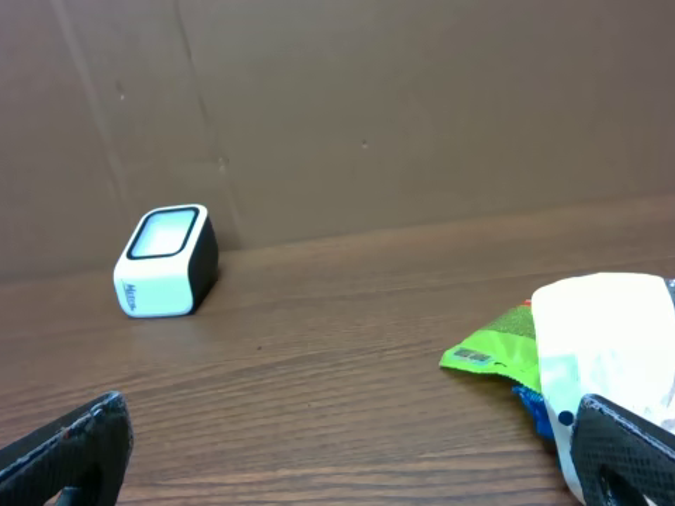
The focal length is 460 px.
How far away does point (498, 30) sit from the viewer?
0.52 meters

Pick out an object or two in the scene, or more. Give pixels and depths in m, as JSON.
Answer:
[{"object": "white packet", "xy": [647, 350], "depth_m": 0.229}]

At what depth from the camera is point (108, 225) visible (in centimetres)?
65.5

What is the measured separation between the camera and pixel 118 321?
52.3 centimetres

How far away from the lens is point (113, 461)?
9.0cm

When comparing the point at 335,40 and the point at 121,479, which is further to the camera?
the point at 335,40

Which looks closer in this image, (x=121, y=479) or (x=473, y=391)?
(x=121, y=479)

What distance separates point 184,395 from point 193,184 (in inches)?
12.71

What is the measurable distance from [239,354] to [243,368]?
0.077 feet

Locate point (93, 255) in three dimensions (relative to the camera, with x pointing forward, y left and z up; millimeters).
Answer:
(675, 358, -3)

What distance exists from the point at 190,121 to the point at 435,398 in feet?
1.49

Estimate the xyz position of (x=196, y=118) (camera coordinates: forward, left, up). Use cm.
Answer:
(58.4, 18.0, 17.1)

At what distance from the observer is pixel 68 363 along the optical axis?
463mm

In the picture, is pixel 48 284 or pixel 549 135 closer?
pixel 549 135

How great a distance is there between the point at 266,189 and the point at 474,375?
382mm

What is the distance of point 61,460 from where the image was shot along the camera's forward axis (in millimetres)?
75

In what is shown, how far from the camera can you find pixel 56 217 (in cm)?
65.4

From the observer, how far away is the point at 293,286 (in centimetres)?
53.1
